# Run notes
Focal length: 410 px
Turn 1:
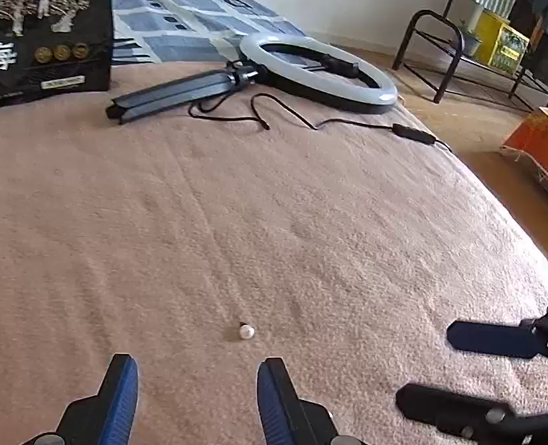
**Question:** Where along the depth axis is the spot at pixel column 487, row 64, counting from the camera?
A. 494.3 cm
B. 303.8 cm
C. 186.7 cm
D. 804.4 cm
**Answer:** C.

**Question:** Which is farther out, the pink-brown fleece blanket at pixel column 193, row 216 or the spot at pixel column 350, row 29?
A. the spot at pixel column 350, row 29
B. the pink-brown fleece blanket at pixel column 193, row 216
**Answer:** A.

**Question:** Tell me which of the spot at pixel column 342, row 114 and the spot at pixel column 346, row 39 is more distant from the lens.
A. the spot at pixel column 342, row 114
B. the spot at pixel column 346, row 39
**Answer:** B.

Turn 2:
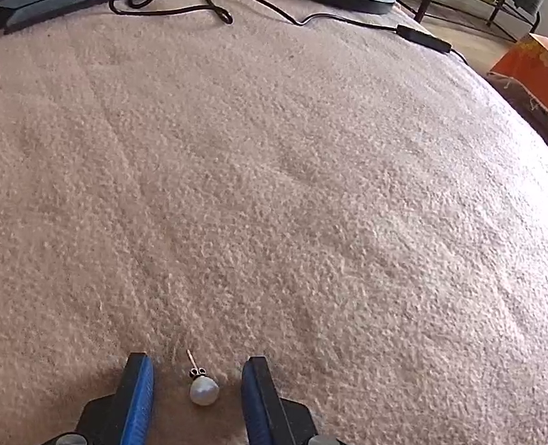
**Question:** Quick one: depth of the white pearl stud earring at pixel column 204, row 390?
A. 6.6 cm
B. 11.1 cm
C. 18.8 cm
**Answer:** B.

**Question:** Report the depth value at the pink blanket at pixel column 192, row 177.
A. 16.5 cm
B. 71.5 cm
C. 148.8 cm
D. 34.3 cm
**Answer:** A.

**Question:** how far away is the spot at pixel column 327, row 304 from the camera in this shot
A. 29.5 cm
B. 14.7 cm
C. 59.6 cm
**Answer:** B.

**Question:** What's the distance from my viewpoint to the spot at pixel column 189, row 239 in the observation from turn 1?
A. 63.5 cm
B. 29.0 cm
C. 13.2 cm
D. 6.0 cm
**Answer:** B.

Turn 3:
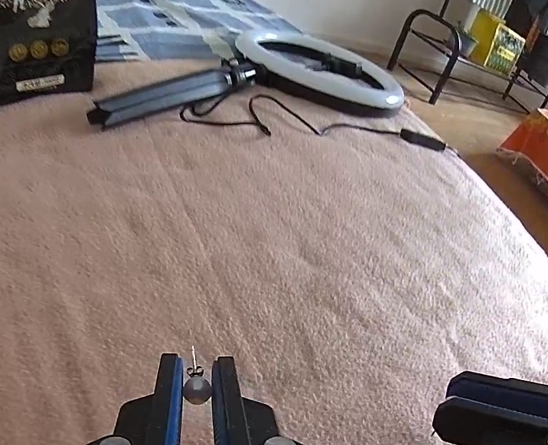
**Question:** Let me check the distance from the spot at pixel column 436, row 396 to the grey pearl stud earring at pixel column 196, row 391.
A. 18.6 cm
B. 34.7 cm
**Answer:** A.

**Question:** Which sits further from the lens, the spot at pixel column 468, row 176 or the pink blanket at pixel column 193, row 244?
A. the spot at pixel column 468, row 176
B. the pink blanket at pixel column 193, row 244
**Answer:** A.

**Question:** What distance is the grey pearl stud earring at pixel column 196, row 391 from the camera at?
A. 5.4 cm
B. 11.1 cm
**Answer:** B.

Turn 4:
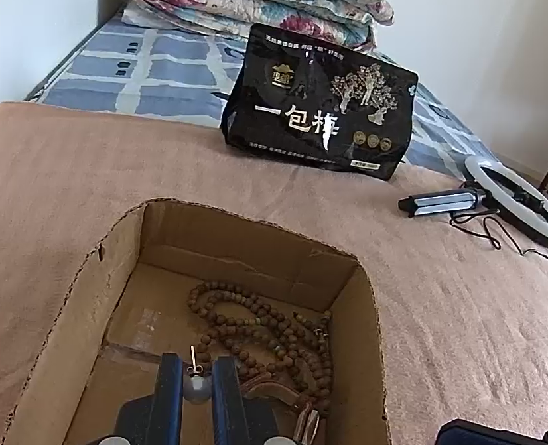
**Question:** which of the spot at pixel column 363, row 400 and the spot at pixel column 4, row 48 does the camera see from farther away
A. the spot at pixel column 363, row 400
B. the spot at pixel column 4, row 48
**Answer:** B.

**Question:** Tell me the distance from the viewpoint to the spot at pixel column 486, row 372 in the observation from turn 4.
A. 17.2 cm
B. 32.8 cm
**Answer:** B.

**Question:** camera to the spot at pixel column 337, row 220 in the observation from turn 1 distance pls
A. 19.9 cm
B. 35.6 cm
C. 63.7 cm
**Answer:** B.

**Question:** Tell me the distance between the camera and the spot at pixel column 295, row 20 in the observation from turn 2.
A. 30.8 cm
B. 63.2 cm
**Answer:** A.

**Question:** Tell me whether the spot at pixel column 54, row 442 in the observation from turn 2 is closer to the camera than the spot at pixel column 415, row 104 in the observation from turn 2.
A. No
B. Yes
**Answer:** B.

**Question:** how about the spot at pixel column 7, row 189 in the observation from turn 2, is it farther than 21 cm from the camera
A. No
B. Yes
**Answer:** A.

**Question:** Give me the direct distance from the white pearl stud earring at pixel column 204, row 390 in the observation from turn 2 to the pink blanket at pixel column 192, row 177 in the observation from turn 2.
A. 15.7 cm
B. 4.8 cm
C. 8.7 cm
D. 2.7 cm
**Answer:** C.

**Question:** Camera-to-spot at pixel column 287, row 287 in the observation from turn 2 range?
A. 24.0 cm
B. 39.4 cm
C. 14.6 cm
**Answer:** C.

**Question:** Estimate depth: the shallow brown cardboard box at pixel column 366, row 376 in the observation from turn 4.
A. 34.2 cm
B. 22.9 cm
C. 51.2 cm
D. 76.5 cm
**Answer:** B.

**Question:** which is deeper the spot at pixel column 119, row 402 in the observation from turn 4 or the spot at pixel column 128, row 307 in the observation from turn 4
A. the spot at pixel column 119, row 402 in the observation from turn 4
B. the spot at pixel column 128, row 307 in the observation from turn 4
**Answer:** B.

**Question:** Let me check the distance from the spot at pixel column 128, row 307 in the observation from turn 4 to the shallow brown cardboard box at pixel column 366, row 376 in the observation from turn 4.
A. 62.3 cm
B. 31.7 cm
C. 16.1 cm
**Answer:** C.

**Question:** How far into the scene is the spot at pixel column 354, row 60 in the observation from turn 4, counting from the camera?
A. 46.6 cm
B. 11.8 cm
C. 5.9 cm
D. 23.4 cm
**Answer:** A.

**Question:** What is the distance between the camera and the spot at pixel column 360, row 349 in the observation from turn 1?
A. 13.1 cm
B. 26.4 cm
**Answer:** B.

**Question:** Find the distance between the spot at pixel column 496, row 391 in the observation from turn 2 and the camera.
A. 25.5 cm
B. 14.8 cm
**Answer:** B.

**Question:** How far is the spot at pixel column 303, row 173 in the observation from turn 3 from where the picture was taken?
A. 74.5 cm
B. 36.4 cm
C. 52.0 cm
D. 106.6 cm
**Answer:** B.

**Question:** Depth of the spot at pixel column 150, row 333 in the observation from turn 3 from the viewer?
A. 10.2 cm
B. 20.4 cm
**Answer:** B.

